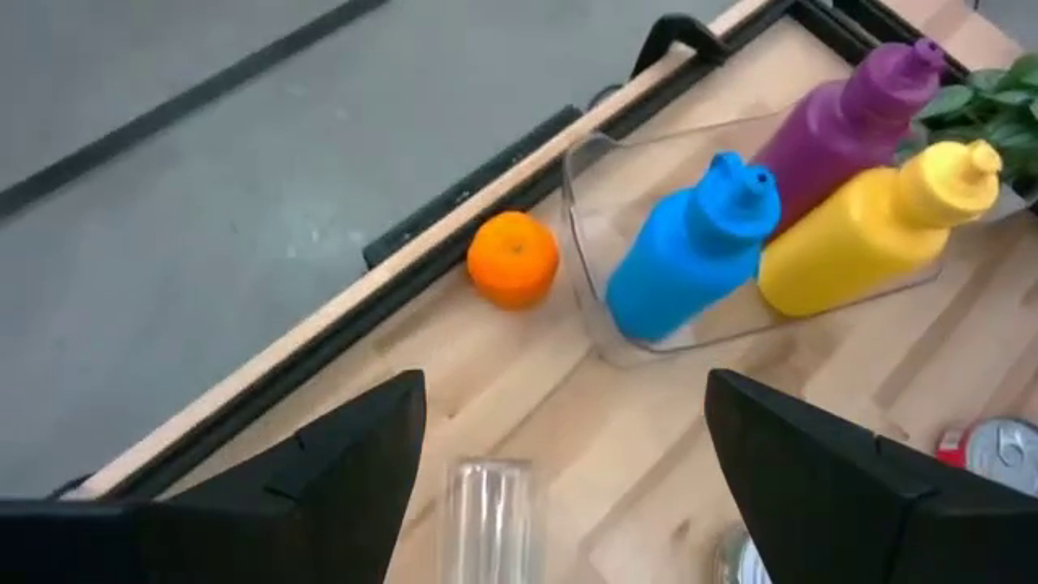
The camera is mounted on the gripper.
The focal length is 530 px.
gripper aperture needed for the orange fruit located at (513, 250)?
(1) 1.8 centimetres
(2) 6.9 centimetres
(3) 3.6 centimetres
2
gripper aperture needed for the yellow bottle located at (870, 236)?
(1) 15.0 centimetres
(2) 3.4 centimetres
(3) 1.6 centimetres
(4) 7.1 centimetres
4
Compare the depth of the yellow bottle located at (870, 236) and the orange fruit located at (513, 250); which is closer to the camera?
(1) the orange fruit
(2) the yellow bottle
2
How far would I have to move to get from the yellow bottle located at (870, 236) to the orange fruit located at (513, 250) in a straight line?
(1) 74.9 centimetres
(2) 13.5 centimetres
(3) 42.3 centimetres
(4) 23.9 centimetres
4
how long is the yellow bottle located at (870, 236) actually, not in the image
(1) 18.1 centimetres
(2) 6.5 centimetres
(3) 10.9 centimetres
1
